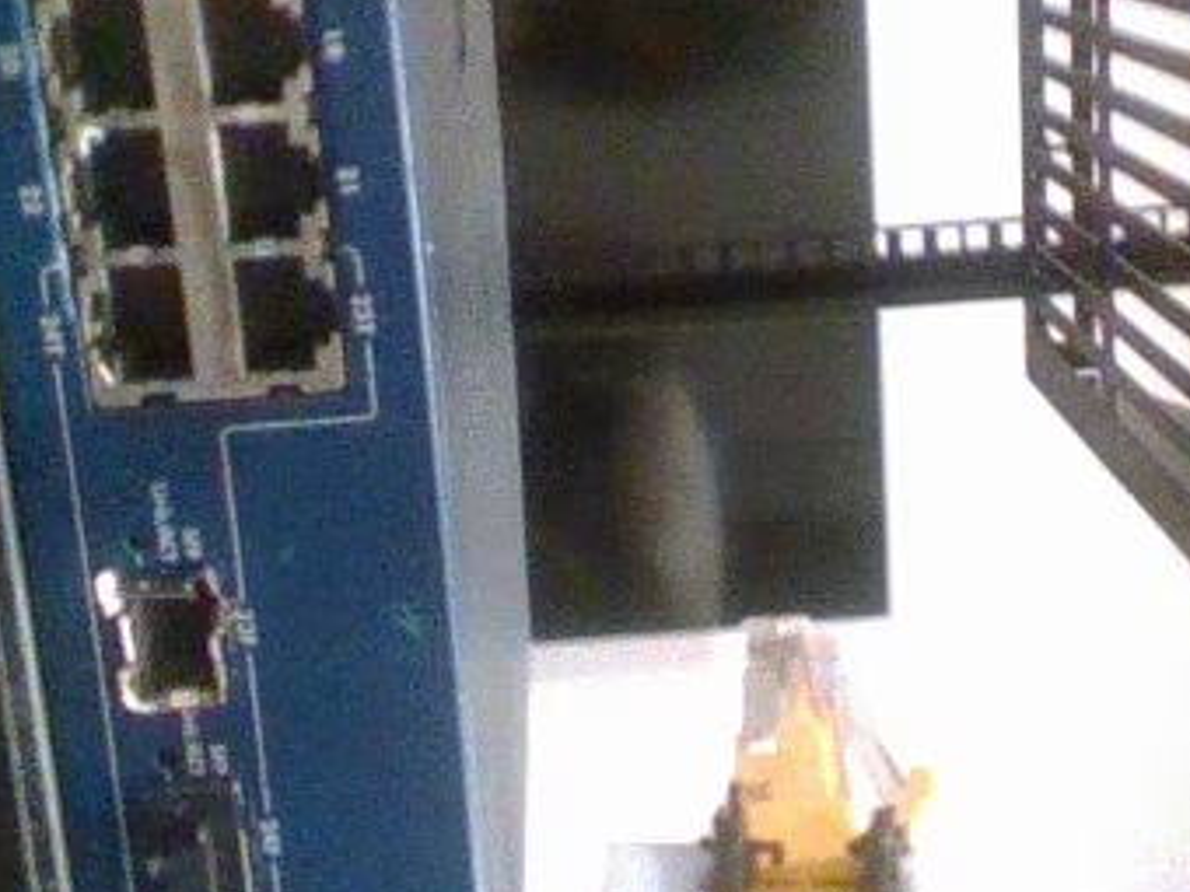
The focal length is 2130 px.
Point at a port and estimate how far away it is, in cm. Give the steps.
Pixel: (288, 306)
Opposite edges: (283, 258), (295, 373)
Apparent size = sqrt((295 - 283)^2 + (373 - 258)^2) = 116 px
Real size ≈ 1.2 cm
Distance = focal length * real size / apparent size = 2130 * 1.2 / 116 = 22.0 cm
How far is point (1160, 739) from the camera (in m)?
3.766
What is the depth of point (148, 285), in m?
0.222
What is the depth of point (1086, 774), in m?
3.760
